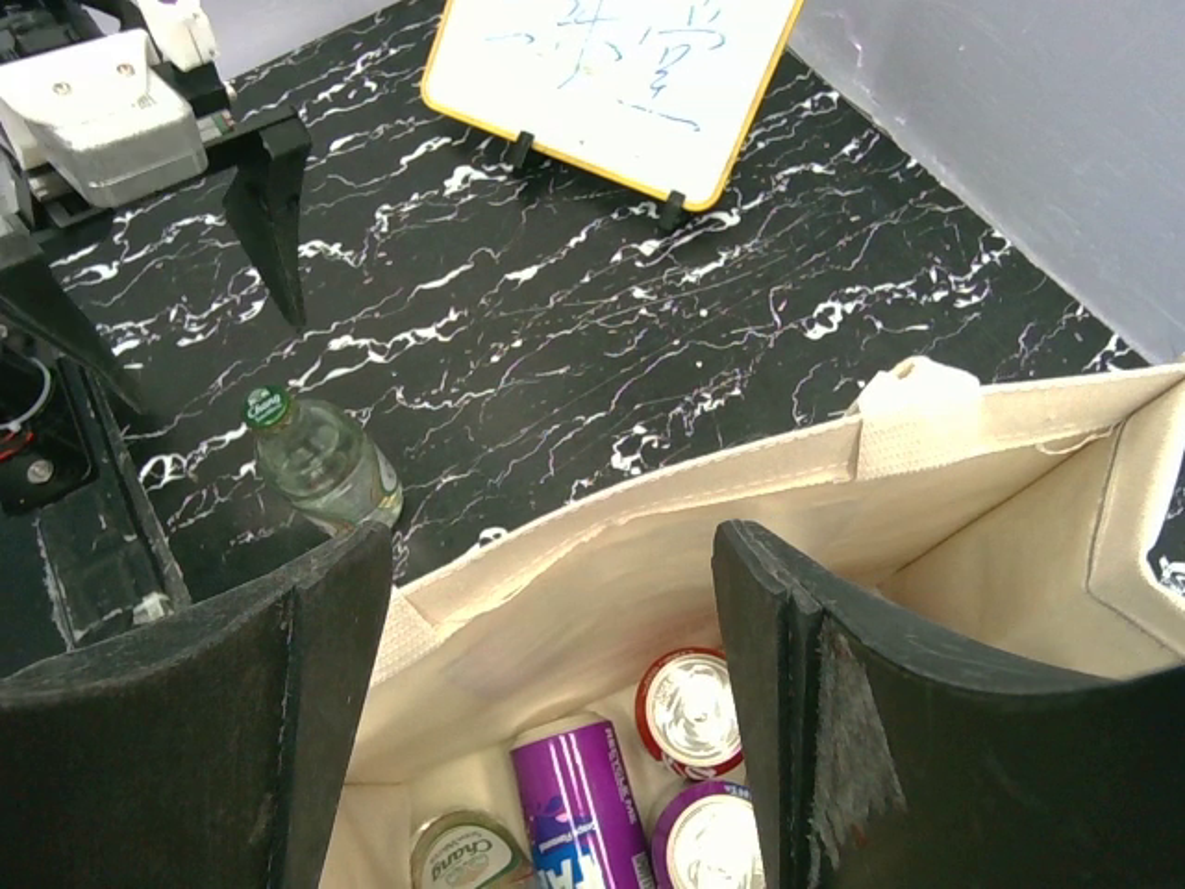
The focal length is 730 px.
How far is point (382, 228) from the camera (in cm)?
64.5
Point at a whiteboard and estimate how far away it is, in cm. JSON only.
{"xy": [613, 76], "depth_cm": 61.1}
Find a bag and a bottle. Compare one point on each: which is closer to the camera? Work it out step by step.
Bag: at (961, 538), depth ~ 34.6 cm
Bottle: at (324, 463), depth ~ 42.3 cm
Depths: 34.6 < 42.3
Closer to the camera: bag
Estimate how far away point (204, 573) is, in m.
0.525
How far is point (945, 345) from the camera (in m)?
0.574
